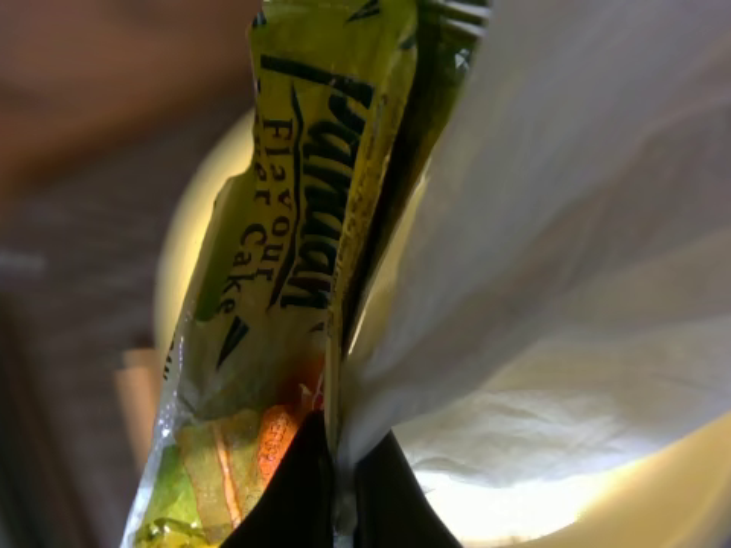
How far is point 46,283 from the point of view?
0.220 meters

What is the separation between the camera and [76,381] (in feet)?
0.745

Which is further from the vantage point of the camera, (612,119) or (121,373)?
(121,373)

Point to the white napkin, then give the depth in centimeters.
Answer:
[587,261], 16.1 centimeters

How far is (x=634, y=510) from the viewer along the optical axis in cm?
16.8

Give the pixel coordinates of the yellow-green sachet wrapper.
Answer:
[267, 274]

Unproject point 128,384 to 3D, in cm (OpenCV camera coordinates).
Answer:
(-10.8, 5.0, 21.8)

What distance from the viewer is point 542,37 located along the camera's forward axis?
15.3cm

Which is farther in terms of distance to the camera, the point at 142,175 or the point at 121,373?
the point at 121,373

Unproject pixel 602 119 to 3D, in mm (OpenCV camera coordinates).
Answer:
(72, -47, 154)

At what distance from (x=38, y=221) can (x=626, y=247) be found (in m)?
0.236

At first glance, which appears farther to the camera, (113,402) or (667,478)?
(113,402)

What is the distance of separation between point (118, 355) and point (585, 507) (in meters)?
0.197

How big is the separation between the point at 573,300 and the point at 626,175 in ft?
0.137

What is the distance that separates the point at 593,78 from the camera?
0.499ft

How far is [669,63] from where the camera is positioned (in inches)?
5.86

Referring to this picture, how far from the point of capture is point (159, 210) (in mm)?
196

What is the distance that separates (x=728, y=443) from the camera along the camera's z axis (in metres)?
0.161

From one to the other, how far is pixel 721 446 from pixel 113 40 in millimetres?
260
